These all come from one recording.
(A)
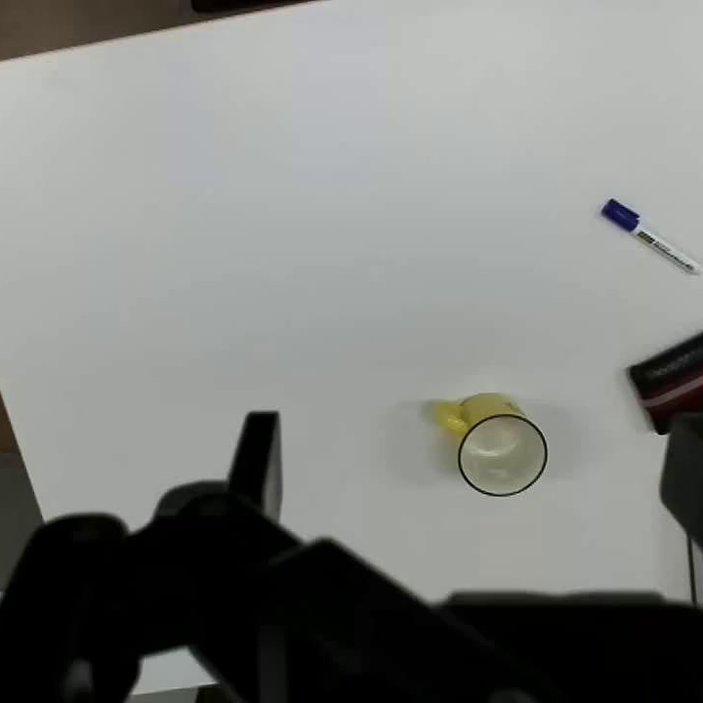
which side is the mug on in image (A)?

right

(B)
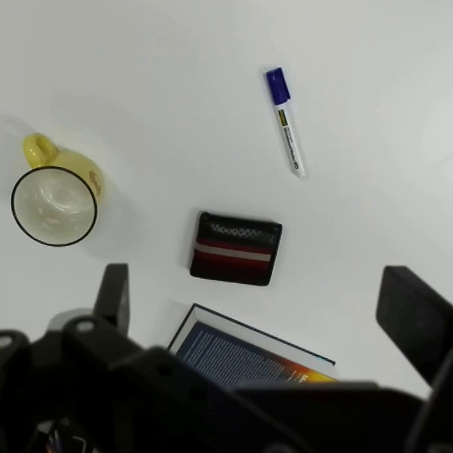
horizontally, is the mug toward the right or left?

left

